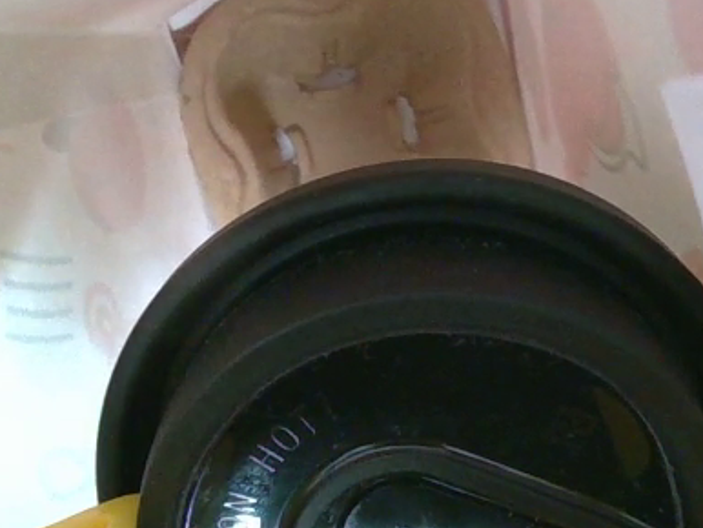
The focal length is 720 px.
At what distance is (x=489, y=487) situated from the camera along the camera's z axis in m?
0.078

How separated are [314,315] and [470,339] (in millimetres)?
17

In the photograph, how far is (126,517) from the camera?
0.087 meters

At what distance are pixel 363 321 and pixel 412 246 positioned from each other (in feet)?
0.040

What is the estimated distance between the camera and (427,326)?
7.2cm

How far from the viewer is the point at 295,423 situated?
0.079 meters

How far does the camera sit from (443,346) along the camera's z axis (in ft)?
0.248

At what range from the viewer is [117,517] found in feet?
0.285

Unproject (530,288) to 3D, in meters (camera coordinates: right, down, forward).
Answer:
(0.019, 0.003, 0.074)

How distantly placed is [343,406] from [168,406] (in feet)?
0.069

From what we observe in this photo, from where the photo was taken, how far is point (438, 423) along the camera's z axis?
0.257 feet

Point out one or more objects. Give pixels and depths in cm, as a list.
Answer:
- takeout coffee [432, 439]: 7.9 cm

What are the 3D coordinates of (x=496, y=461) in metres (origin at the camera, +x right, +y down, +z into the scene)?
(0.016, 0.022, 0.079)

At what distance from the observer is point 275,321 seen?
2.99 inches

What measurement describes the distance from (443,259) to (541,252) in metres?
0.013
